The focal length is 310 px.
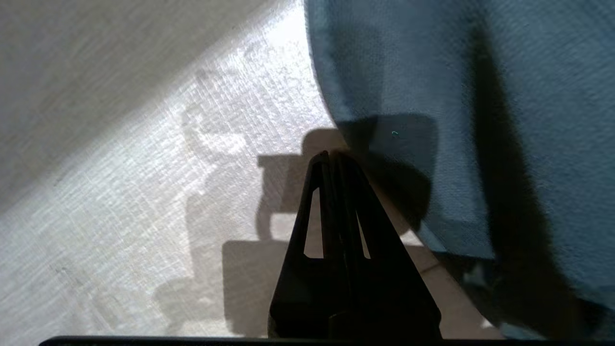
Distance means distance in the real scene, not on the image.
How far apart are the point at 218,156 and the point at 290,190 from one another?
0.100ft

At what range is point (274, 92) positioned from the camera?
0.112 meters

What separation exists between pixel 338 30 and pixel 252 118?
4.3 centimetres

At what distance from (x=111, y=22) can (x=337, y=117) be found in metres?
0.089

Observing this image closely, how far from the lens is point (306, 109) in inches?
4.41

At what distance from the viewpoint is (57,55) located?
0.117 m

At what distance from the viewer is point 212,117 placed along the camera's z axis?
0.381 ft

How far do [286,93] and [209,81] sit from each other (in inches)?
1.12

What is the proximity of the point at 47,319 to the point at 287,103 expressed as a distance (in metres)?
0.154

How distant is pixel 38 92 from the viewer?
0.121 m

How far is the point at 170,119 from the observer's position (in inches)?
4.65

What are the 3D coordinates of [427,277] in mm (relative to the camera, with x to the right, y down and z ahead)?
(47, 41, 123)

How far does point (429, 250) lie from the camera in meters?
0.119

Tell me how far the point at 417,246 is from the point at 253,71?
9.0 centimetres

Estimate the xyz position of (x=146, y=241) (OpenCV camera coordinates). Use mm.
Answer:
(-69, 29, 131)

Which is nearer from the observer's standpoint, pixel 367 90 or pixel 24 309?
pixel 367 90

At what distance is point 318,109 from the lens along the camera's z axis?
112mm

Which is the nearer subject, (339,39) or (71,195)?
(339,39)

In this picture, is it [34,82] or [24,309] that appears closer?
[34,82]

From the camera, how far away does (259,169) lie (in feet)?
0.391

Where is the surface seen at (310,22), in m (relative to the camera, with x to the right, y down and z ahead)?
(0.000, -0.051, 0.107)
